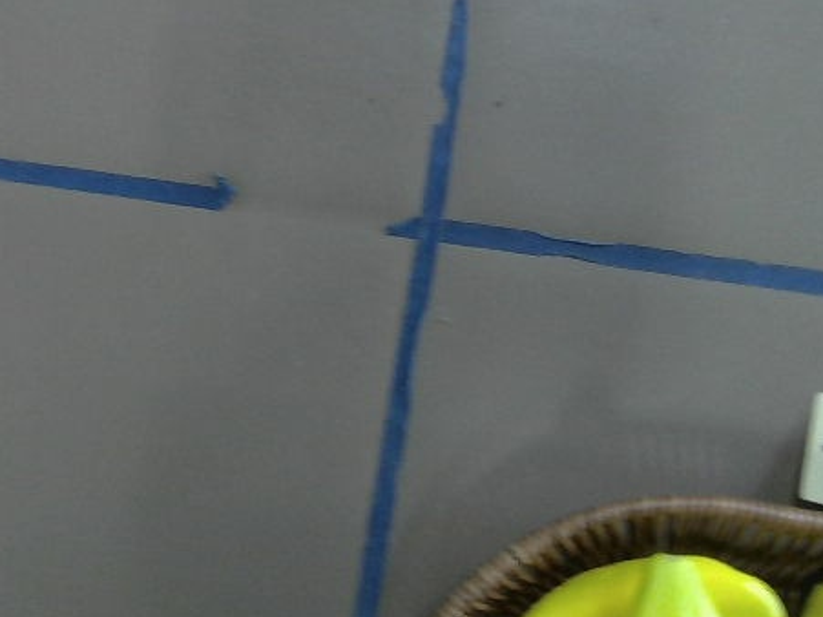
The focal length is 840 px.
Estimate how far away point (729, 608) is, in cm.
27.9
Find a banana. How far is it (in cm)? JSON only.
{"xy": [661, 603], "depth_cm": 24.8}
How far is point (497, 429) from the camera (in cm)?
34.9
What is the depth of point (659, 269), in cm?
34.9
